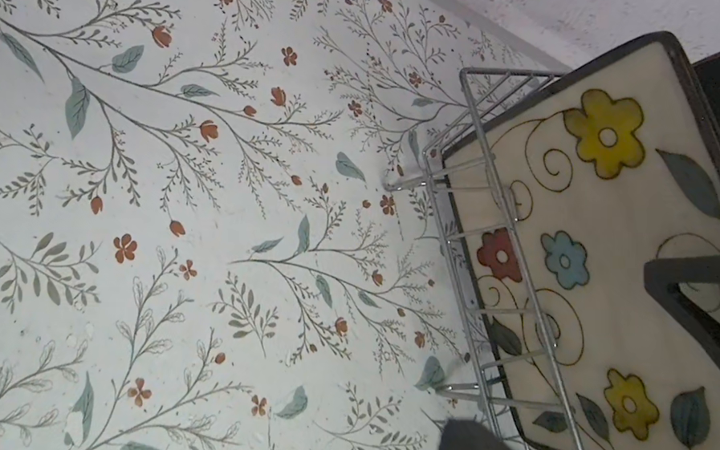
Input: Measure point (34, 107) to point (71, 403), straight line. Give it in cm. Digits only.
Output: 16.6
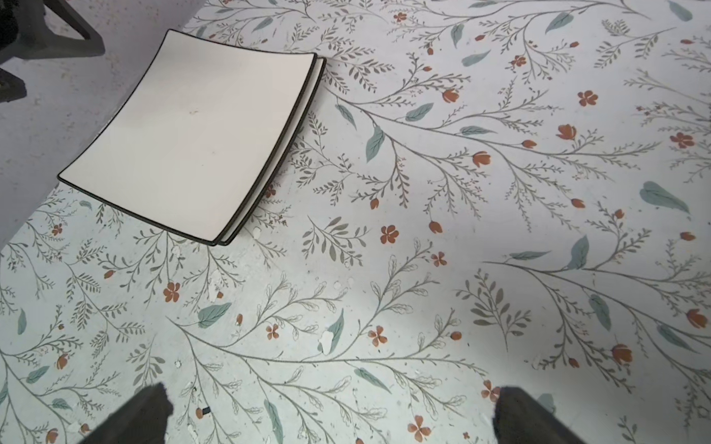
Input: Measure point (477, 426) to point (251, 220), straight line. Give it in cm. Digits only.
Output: 24.2
